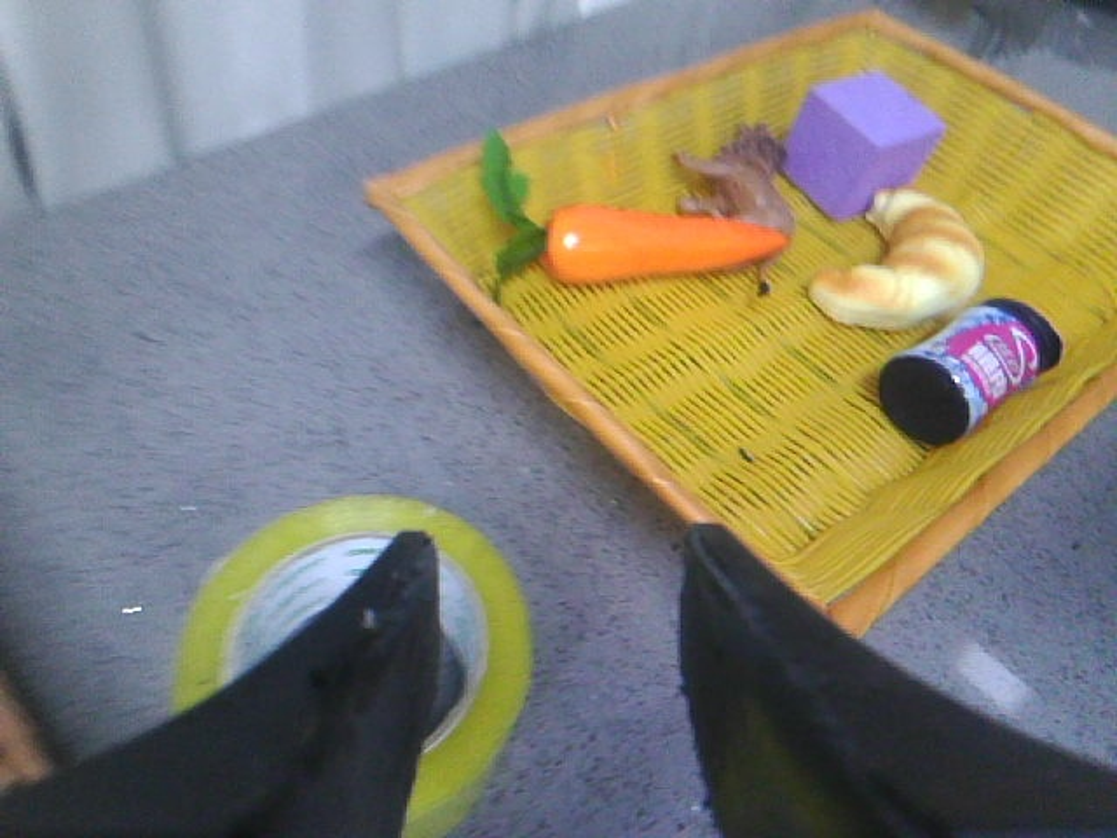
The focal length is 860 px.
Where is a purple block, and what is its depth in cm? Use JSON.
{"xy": [863, 138], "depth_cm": 49.5}
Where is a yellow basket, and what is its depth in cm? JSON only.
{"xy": [723, 391], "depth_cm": 42.8}
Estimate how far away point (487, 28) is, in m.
0.616
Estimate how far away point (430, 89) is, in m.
0.570
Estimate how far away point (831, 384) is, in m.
0.444
